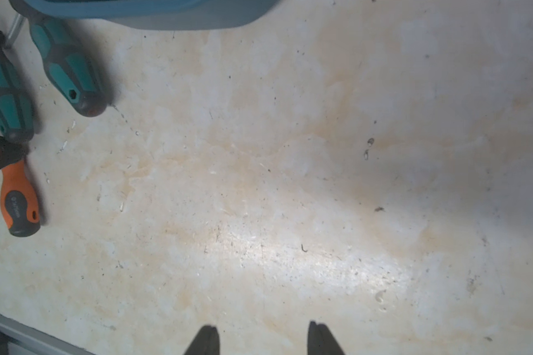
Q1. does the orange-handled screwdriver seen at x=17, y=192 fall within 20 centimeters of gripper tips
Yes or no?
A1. no

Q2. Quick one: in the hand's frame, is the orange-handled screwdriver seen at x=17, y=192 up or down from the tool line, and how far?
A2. down: 3.6 centimeters

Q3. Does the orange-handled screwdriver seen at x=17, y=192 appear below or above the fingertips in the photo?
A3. above

